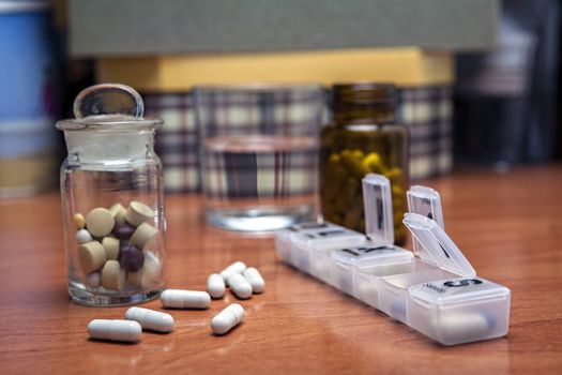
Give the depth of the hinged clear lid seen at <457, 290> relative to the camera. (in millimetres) 469 millimeters
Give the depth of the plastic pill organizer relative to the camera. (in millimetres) 526 millimeters
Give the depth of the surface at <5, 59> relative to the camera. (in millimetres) 805 millimeters
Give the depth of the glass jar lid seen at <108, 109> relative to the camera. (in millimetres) 535 millimeters
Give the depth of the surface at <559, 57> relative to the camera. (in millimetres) 926 millimeters
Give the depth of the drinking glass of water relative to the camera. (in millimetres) 674 millimeters
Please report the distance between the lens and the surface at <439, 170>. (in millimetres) 857 millimeters
